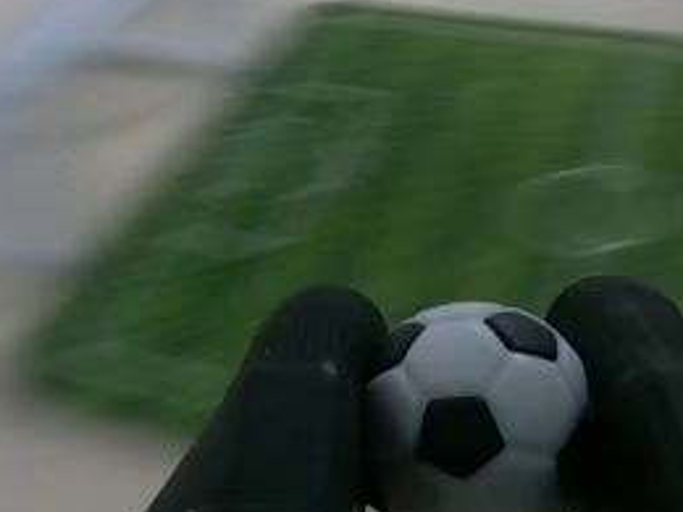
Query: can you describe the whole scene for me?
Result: a black two-fingered gripper is holding a small black and white soccer ball. below it is a green mat with faint white markings like a soccer pitch, lying on a pale surface. the background is blurry, as if the camera was moving.
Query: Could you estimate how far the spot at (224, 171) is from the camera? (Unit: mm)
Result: The camera is 281 millimetres from the spot at (224, 171).
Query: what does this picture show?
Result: it shows a toy soccer ball held between two black gripper fingers above a green mat that looks like a soccer field.
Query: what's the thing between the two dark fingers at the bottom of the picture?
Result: it's a black and white soccer ball.
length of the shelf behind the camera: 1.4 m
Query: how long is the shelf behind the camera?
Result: 1.4 m
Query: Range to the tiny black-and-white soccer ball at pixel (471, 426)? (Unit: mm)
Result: The tiny black-and-white soccer ball at pixel (471, 426) sits about 80 millimetres away.
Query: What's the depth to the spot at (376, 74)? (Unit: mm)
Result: Around 315 millimetres.
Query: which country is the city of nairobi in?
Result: kenya
